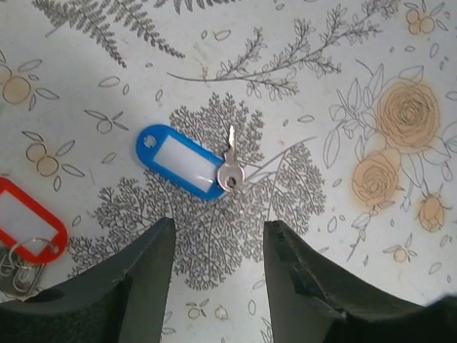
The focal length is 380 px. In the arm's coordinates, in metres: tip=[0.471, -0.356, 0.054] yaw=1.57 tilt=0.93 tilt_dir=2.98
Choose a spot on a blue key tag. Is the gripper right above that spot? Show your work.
Blue key tag: at (167, 151)
Going straight down, the gripper lands at: (202, 220)
Error right in the image ~ -0.018 m
Error up in the image ~ 0.034 m
Image right, in the arm's axes = (cos(yaw), sin(yaw)) = (cos(1.57), sin(1.57)) = (0.001, 1.000)
Image up, in the arm's axes = (-sin(yaw), cos(yaw)) = (-1.000, 0.001)
Move = error right * image right + error up * image up = -0.018 * (0.001, 1.000) + 0.034 * (-1.000, 0.001) = (-0.034, -0.018) m
Goal = tip + move = (0.471, -0.356) + (-0.034, -0.018) = (0.437, -0.374) m
Length of the move = sqrt((-0.034)**2 + (-0.018)**2) = 0.038 m
Lined up (within 0.02 m)? 0.038 >= 0.02, so no
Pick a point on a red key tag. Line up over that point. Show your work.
Red key tag: at (4, 209)
Going straight down, the gripper lands at: (202, 220)
Error right in the image ~ -0.090 m
Error up in the image ~ 0.006 m
Image right, in the arm's axes = (cos(yaw), sin(yaw)) = (cos(1.57), sin(1.57)) = (0.001, 1.000)
Image up, in the arm's axes = (-sin(yaw), cos(yaw)) = (-1.000, 0.001)
Move = error right * image right + error up * image up = -0.090 * (0.001, 1.000) + 0.006 * (-1.000, 0.001) = (-0.006, -0.090) m
Goal = tip + move = (0.471, -0.356) + (-0.006, -0.090) = (0.465, -0.446) m
Length of the move = sqrt((-0.006)**2 + (-0.090)**2) = 0.090 m
Lined up already (within 0.02 m)? 0.090 >= 0.02, so no
